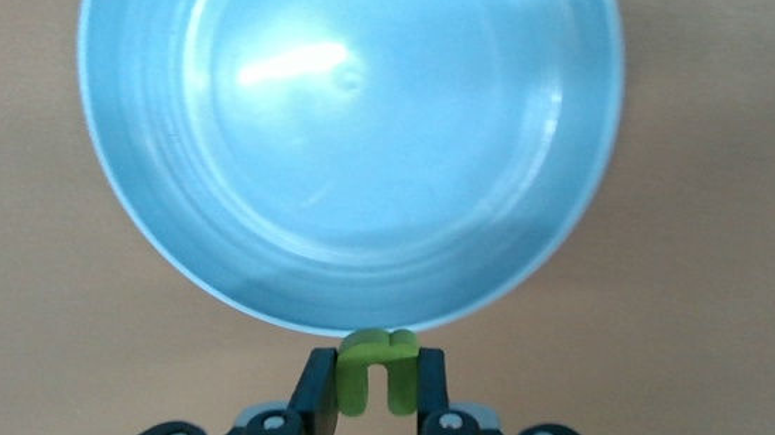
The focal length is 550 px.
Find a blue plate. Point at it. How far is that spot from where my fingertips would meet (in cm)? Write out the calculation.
Where the fingertips would meet: at (375, 400), depth ≈ 16.4 cm
Blue plate: at (350, 52), depth ≈ 21.9 cm
Forward = object depth − fingertip depth = 21.9 − 16.4 = 5.5 cm
Right of the fingertips ≈ -1.3 cm
Down from the fingertips ≈ -11.9 cm
Straight-line distance = √(forward² + right² + down²) = √(5.5² + (-1.3)² + (-11.9)²) = 13.2 cm
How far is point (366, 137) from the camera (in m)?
0.23
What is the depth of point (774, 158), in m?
0.23
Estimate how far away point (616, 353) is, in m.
0.26
